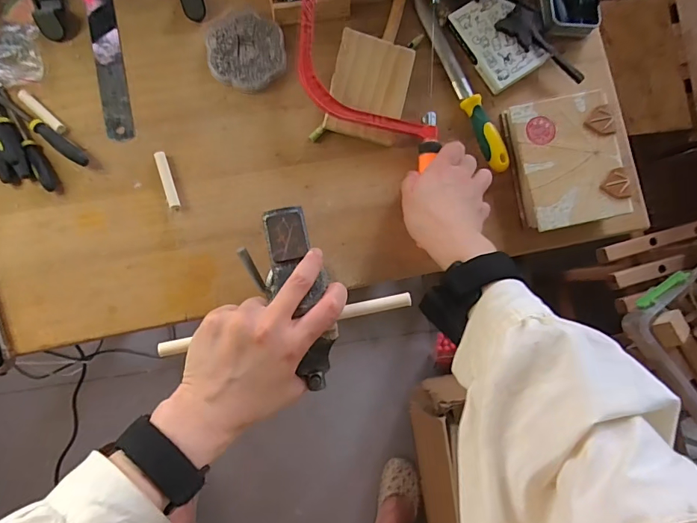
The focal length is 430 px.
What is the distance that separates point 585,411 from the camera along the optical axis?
0.22 metres

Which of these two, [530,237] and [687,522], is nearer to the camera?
[687,522]

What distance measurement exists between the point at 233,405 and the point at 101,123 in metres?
0.31

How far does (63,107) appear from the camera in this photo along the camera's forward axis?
1.365 ft

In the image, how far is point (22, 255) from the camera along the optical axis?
0.40 m

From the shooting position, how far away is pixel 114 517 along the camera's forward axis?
0.24 meters

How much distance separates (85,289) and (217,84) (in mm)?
236

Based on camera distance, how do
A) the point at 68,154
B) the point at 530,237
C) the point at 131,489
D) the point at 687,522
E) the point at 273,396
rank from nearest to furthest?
the point at 687,522 → the point at 131,489 → the point at 273,396 → the point at 68,154 → the point at 530,237

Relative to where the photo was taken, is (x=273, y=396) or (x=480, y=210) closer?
(x=273, y=396)

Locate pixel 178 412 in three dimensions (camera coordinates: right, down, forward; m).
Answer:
(-0.113, 0.100, 0.286)

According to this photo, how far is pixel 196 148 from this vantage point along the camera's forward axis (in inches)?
16.73

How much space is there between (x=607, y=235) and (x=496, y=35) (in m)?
0.24

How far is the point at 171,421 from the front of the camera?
0.28 m

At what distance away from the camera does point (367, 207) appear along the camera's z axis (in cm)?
43.6

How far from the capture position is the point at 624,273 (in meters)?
0.69

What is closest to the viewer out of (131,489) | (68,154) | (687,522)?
(687,522)

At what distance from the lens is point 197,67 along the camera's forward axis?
1.406ft

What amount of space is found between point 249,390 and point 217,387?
2.2 cm

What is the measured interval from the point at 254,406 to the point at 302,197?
0.21 metres

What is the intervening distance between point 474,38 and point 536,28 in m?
0.07

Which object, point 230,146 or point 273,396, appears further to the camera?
point 230,146

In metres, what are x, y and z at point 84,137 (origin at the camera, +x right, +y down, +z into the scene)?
(-0.255, -0.120, 0.414)

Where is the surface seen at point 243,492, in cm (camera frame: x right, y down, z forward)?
(-24.4, 53.5, 99.1)
